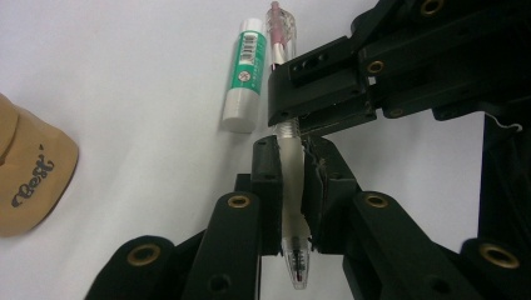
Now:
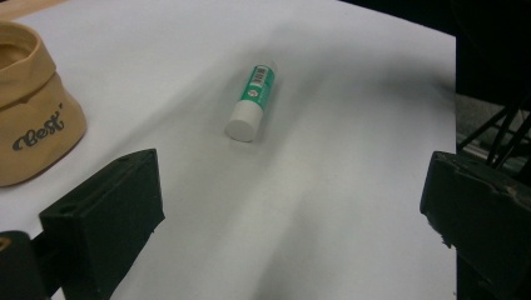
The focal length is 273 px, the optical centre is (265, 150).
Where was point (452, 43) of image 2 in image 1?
out of view
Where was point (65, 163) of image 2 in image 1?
[71, 193]
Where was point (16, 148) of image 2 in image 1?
[16, 204]
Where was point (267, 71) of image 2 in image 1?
[257, 39]
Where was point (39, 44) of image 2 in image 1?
out of view
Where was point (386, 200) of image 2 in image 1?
[403, 176]
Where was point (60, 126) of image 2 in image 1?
[50, 166]
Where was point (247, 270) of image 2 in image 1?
[270, 276]
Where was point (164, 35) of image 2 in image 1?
out of view
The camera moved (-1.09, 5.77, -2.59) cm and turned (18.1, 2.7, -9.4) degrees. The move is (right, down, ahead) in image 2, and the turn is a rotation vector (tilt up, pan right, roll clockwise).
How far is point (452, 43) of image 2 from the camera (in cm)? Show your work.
Match in image 1: out of view, so can't triangulate
Depth ≈ 40.2 cm
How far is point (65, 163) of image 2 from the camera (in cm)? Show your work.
Match in image 1: (71, 193)
Lens distortion: small
Without the rotation = (71, 193) rotated by (-18.1, -2.7, 9.4) degrees = (20, 253)
Disparity in y = 253 − 163 = 90 px
Pixels from centre = 253 − 150 = 103 px
Depth = (focal length × move down − pixels from centre × move ahead) ÷ disparity = (273 × 5.77 − 103 × (-2.59)) ÷ 90 = (1575.21 − (-266.77)) ÷ 90 = 1841.98 ÷ 90 = 20.5 cm
